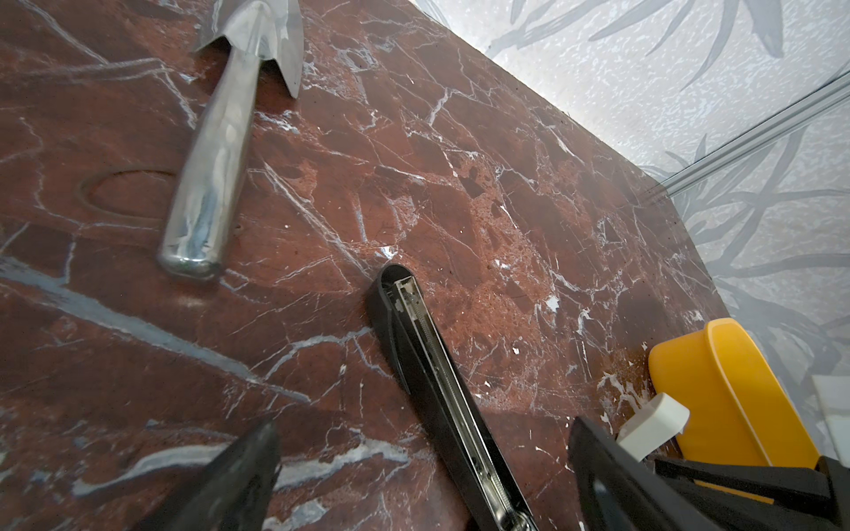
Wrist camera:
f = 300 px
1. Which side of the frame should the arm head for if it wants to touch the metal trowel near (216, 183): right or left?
left
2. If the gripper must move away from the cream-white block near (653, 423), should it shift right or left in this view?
left
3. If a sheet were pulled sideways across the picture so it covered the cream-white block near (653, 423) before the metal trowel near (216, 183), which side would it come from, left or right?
right
